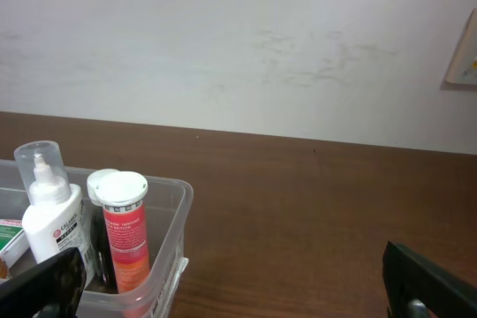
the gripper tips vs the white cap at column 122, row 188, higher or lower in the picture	lower
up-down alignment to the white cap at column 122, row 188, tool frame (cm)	down by 2.6
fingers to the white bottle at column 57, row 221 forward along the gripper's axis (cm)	11.4
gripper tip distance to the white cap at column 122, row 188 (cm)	11.7
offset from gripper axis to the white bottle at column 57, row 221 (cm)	left by 13.3 and down by 7.0
